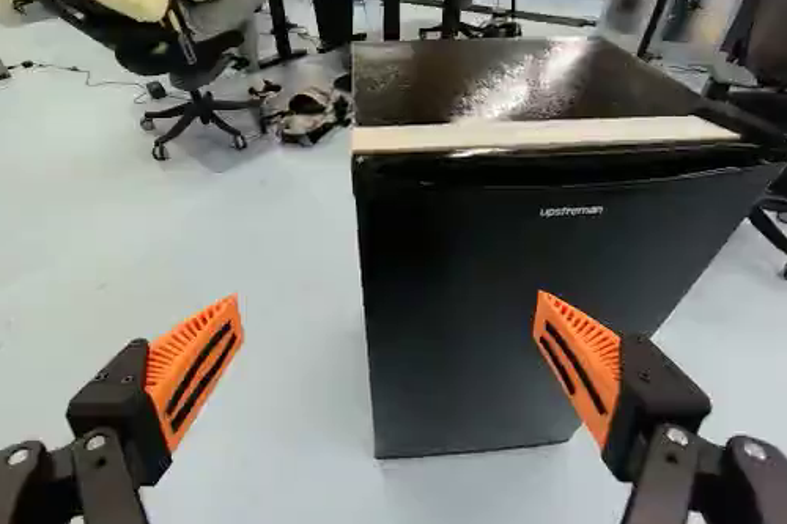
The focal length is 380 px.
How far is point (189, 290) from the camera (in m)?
1.252
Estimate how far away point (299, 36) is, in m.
3.658
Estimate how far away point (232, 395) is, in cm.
97.8
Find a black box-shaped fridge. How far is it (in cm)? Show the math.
Location: (499, 284)
Endpoints: (360, 252), (738, 223)
Span in the image = sqrt((738 - 360)^2 + (252 - 223)^2) = 379 px
True span ≈ 45.7 cm
Distance from the camera = focal length * true span / span in the image = 380 * 45.7 / 379 = 45.8 cm
